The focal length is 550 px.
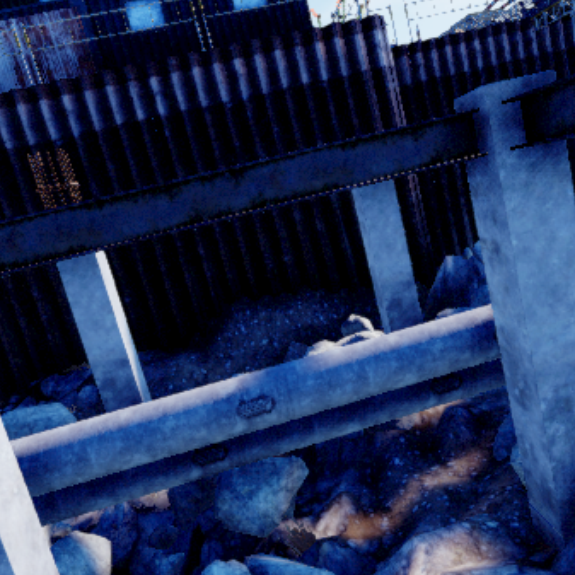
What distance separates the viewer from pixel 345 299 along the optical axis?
1398cm

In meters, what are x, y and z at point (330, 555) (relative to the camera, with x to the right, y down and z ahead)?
(0.54, 3.25, 6.63)

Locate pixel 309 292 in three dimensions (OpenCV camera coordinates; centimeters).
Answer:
(63, 12, 1403)

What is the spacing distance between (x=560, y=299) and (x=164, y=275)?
10664 mm

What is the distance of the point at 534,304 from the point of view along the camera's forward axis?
440 cm

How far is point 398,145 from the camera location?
14.4 feet

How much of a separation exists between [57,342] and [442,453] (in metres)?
9.86

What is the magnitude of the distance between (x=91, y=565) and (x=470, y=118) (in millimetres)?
6827

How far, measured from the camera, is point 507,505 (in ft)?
19.9

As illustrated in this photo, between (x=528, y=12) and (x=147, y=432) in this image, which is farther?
(x=528, y=12)

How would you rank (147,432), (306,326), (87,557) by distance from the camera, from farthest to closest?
(306,326)
(87,557)
(147,432)

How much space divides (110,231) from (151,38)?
42.0ft

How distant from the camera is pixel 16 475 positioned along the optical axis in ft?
15.6

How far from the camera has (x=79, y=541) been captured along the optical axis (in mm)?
7244

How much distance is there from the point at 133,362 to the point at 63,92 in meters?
7.09

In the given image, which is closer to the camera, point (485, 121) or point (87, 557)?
point (485, 121)

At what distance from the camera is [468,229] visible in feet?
60.1

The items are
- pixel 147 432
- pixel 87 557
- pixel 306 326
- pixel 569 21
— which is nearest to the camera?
pixel 147 432

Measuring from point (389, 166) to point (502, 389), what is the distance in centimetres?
589

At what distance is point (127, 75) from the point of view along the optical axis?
509 inches

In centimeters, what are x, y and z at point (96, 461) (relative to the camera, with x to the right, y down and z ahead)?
(-211, 194, 631)

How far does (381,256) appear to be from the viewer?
368 inches

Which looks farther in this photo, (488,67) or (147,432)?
(488,67)
